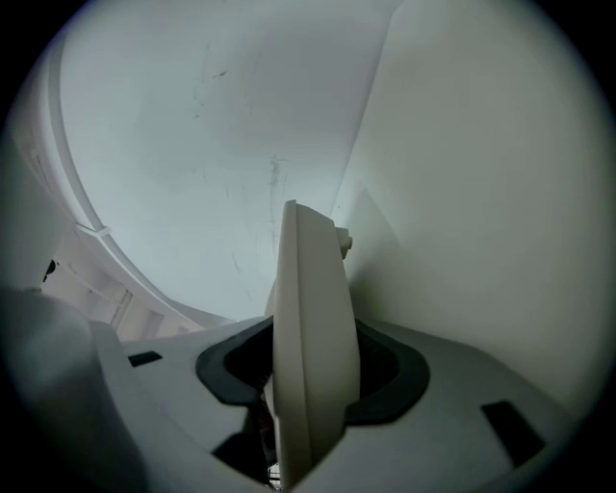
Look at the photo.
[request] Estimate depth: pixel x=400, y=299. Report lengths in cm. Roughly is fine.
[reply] 10 cm
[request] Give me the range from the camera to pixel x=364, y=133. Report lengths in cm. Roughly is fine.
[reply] 19 cm
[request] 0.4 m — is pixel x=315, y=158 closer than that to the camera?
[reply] Yep
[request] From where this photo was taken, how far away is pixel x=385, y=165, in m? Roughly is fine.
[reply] 0.14 m
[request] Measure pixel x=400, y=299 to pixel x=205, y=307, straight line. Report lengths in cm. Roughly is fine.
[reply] 162 cm
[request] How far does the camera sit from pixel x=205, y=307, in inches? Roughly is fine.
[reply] 46 in
